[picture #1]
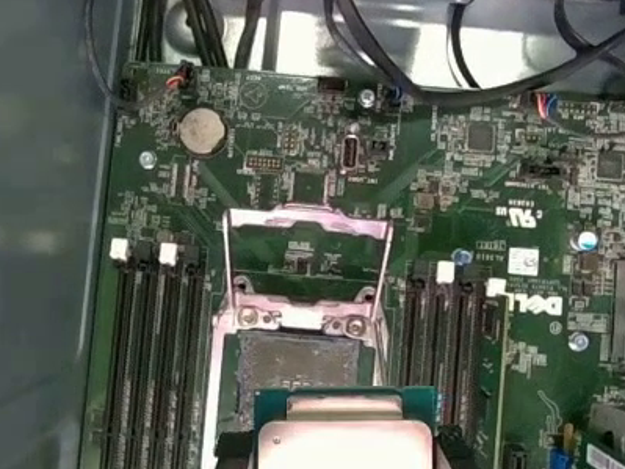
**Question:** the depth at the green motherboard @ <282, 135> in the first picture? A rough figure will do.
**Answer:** The green motherboard @ <282, 135> in the first picture lies at roughly 275 millimeters from the camera.

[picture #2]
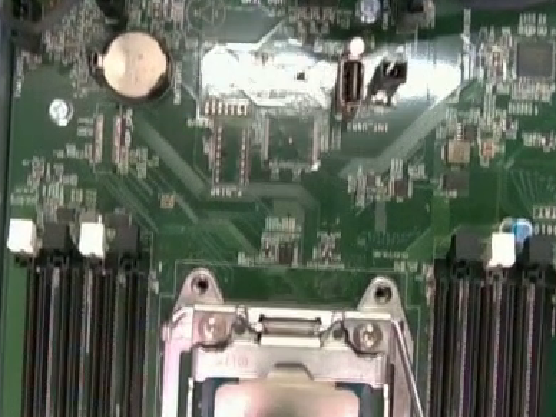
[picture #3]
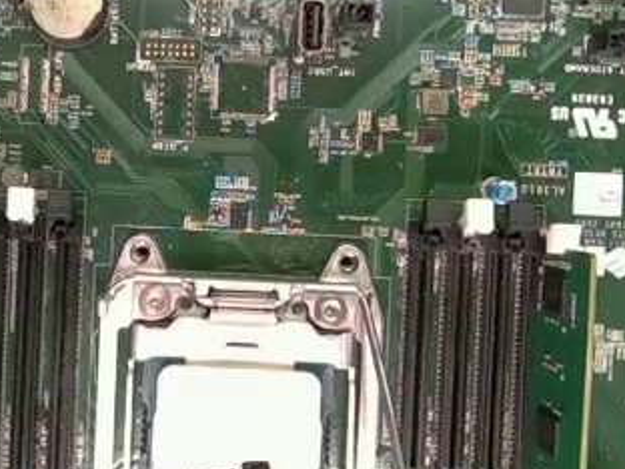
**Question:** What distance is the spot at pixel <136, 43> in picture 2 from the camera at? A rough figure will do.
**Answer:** The camera depth at the spot at pixel <136, 43> in picture 2 is 175 millimeters.

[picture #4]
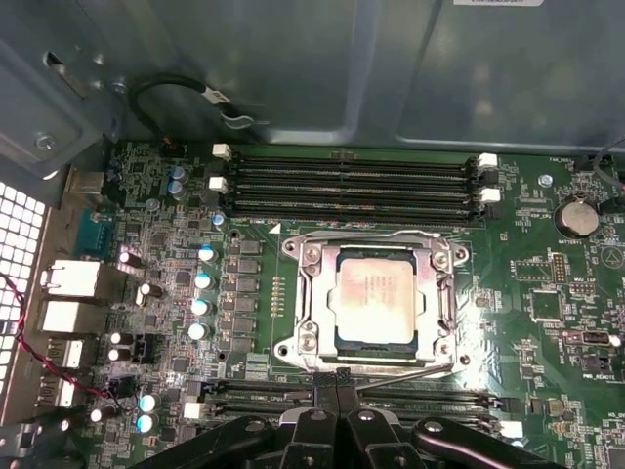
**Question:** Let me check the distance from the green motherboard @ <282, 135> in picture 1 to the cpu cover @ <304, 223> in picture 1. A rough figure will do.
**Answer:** Measured point to point, the green motherboard @ <282, 135> in picture 1 and the cpu cover @ <304, 223> in picture 1 are 40 millimeters apart.

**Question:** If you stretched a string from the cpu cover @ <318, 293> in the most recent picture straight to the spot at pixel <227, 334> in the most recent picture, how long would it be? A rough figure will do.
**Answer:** Taking depth into account, the cpu cover @ <318, 293> in the most recent picture and the spot at pixel <227, 334> in the most recent picture are 53 millimeters apart.

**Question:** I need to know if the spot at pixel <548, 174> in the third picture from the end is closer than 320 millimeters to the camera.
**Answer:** yes

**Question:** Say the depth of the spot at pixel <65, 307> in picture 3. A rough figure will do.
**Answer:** The spot at pixel <65, 307> in picture 3 sits 208 millimeters from the camera.

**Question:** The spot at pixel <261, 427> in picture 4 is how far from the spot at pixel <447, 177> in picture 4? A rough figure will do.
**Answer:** The spot at pixel <261, 427> in picture 4 lies at a distance from the spot at pixel <447, 177> in picture 4 of about 174 millimeters.

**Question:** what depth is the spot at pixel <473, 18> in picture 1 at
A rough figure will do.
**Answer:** The spot at pixel <473, 18> in picture 1 is at a depth of 289 millimeters.

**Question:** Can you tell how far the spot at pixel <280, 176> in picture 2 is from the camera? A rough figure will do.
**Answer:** The distance from the camera to the spot at pixel <280, 176> in picture 2 is 177 millimeters.

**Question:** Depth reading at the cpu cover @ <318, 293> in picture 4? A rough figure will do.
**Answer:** The z-distance from the camera to the cpu cover @ <318, 293> in picture 4 is 204 millimeters.

